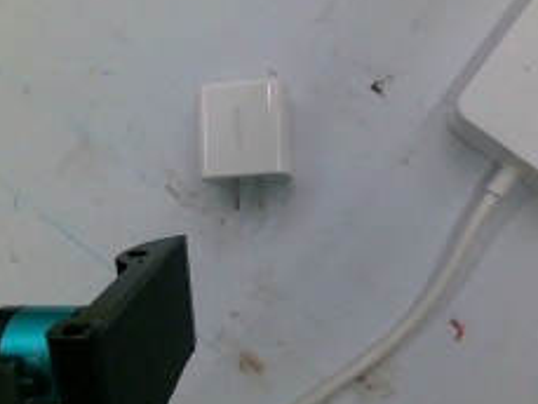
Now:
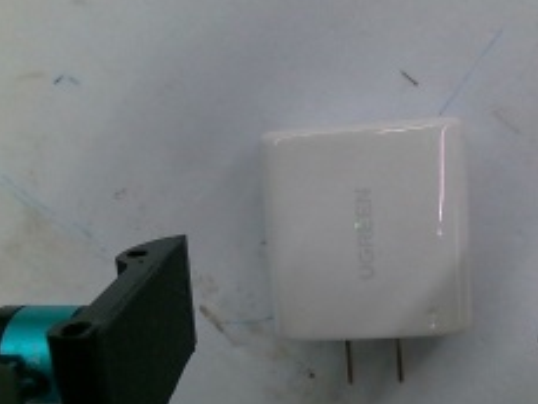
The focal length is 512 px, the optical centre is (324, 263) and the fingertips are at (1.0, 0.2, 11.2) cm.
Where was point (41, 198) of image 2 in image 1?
[90, 130]
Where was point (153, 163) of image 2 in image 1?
[148, 112]
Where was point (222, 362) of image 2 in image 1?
[175, 217]
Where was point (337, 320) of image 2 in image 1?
[227, 168]
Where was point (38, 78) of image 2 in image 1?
[96, 72]
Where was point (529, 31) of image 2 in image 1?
[326, 52]
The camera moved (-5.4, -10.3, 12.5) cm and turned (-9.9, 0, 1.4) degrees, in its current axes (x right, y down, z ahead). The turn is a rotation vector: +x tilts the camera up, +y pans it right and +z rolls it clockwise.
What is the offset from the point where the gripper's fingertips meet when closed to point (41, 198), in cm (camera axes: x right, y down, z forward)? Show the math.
Same point in image 1: (90, 130)
Lens distortion: small
With the camera's turn undone = (90, 130) rotated by (9.9, 0, -1.4) degrees = (71, 36)
Parallax in y = 36 - 198 = -162 px
Pixels from centre = 36 - 263 = -227 px
Depth = (focal length · move down - pixels from centre · move ahead) / parallax = (512 · (-10.3) - (-227) · 12.5) / (-162) = (-5273.6 - (-2837.5)) / (-162) = -2436.1 / (-162) = 15.0 cm
Right of the camera = (x - centre x) · depth / focal length = (41 - 324) · 15.0 / 512 = -8.3 cm
Down from the camera = (y - centre y) · depth / focal length = (198 - 263) · 15.0 / 512 = -1.9 cm
Offset = (right, down, depth) - fingertips = (-8.3, -1.9, 15.0) - (1.0, 0.2, 11.2) = (-9.3, -2.1, 3.8) cm
Would the fingertips close on that exact spot? no
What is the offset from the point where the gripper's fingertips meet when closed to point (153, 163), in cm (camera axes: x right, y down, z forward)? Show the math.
Same point in image 1: (148, 112)
Lens distortion: small
With the camera's turn undone = (148, 112) rotated by (9.9, 0, -1.4) degrees = (131, 14)
Parallax in y = 14 - 163 = -149 px
Pixels from centre = 14 - 263 = -249 px
Depth = (focal length · move down - pixels from centre · move ahead) / parallax = (512 · (-10.3) - (-249) · 12.5) / (-149) = (-5273.6 - (-3112.5)) / (-149) = -2161.1 / (-149) = 14.5 cm
Right of the camera = (x - centre x) · depth / focal length = (153 - 324) · 14.5 / 512 = -4.8 cm
Down from the camera = (y - centre y) · depth / focal length = (163 - 263) · 14.5 / 512 = -2.8 cm
Offset = (right, down, depth) - fingertips = (-4.8, -2.8, 14.5) - (1.0, 0.2, 11.2) = (-5.8, -3.0, 3.3) cm
Would the fingertips close on that exact spot? no
